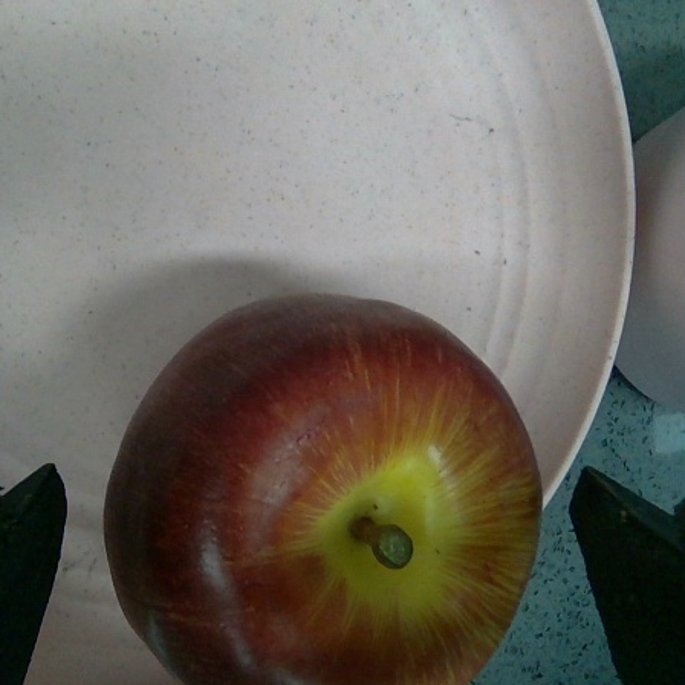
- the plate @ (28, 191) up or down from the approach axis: Up.
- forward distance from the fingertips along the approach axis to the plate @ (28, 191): 2.5 inches.
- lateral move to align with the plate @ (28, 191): 2.5 inches to the left.
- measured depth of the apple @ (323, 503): 3.5 inches.
